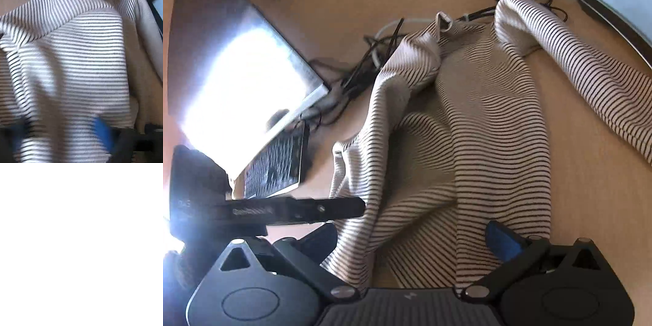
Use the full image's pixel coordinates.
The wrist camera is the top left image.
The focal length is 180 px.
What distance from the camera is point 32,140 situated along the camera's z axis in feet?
0.42

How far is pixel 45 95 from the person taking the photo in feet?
0.46

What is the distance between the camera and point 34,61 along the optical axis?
14.6cm

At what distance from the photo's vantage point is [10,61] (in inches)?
5.85

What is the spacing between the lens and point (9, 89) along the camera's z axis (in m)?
0.14

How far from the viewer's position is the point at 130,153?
0.07 m

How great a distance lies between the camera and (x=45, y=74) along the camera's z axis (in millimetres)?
146

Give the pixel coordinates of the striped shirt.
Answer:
(73, 62)
